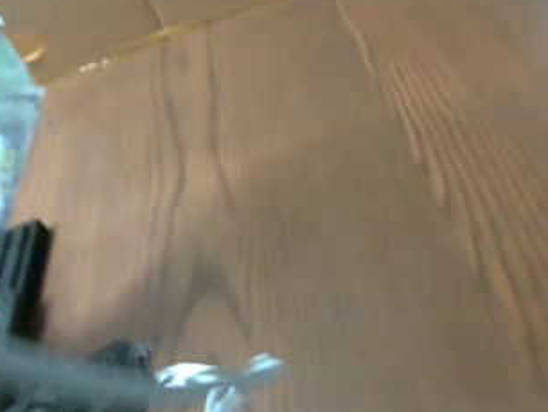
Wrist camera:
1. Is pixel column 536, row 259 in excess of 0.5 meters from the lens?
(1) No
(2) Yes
1
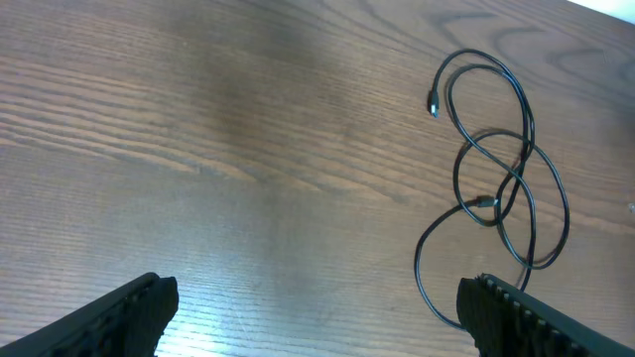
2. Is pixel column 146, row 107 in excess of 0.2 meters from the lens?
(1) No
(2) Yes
2
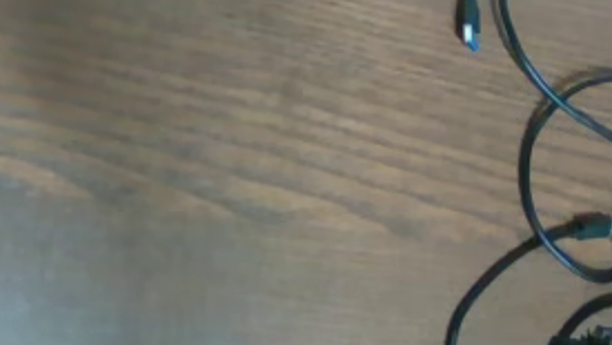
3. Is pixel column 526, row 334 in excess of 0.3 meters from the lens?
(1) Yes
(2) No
1
